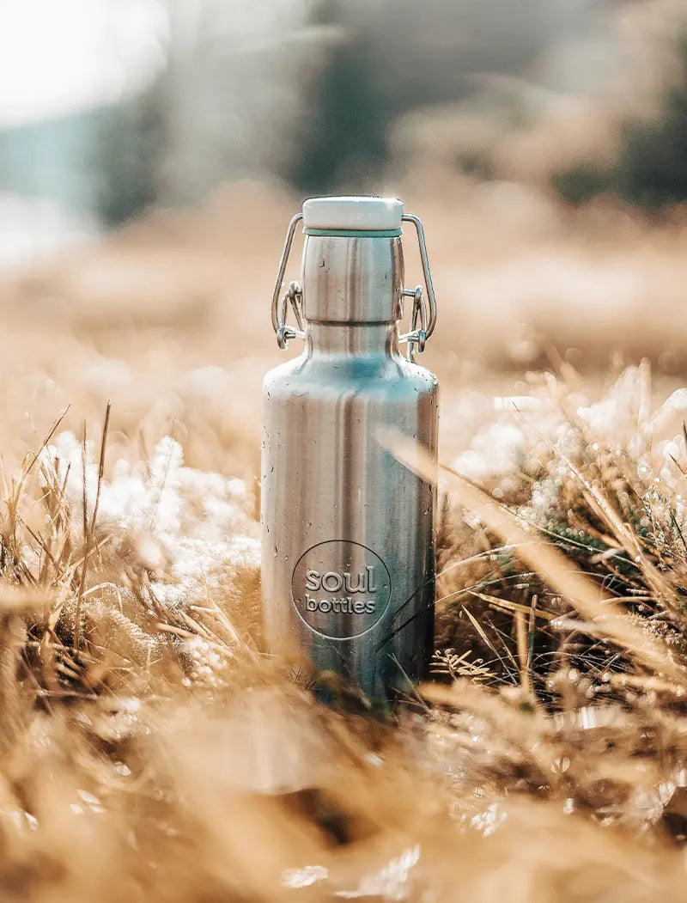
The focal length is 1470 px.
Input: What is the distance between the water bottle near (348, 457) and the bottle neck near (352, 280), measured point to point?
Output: 71 mm.
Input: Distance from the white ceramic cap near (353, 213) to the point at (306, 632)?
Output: 173 mm.
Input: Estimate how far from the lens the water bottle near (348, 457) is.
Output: 596 mm.
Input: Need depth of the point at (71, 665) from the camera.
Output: 571 mm.
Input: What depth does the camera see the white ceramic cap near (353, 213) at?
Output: 590 mm.
